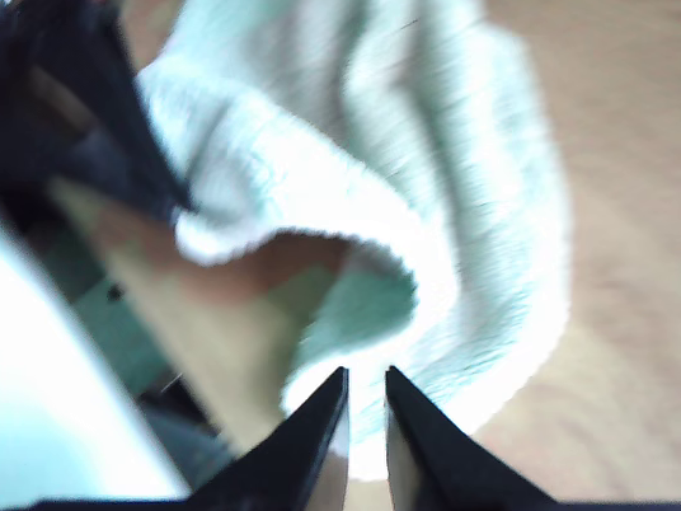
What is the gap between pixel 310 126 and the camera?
0.259m

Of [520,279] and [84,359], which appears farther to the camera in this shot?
[84,359]

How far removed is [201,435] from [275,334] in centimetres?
4.8

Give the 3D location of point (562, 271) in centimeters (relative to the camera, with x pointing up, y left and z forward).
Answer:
(-0.6, -8.4, 21.6)

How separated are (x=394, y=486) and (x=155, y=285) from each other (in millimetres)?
172

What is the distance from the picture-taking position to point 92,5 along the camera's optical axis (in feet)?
0.596

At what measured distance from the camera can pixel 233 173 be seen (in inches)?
8.21

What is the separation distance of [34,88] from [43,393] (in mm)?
126

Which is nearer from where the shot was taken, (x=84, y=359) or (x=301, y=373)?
(x=301, y=373)

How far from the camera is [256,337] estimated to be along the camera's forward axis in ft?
0.769

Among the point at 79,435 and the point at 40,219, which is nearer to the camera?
the point at 79,435

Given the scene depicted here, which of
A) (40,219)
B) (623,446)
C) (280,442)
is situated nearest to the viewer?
(280,442)

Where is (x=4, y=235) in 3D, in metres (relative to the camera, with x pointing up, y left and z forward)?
(0.010, 0.164, 0.288)

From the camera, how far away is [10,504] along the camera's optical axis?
22.7 cm

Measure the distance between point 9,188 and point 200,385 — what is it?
15.8cm

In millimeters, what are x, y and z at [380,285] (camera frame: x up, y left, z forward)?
(-12, -15, 220)

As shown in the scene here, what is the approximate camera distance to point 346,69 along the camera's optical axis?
26.6 centimetres

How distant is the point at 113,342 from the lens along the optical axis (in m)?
0.253

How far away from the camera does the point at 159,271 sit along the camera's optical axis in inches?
10.13

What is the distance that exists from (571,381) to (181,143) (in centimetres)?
17.2

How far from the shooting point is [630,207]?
220 millimetres

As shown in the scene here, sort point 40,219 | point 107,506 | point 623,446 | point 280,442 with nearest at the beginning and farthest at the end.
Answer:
point 107,506 < point 280,442 < point 623,446 < point 40,219

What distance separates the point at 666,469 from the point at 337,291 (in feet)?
0.424
